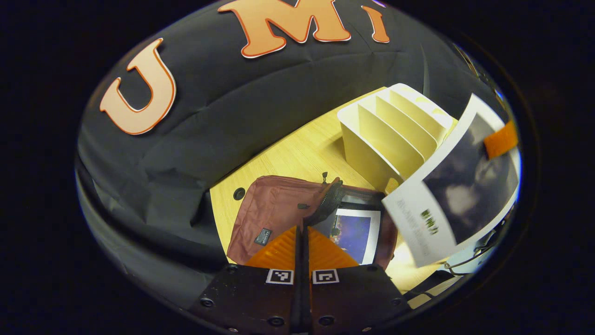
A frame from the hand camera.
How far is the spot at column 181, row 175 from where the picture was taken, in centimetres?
45.9 centimetres

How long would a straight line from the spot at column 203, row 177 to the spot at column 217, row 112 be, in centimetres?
33.2 centimetres

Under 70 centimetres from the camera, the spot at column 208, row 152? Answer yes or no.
Yes

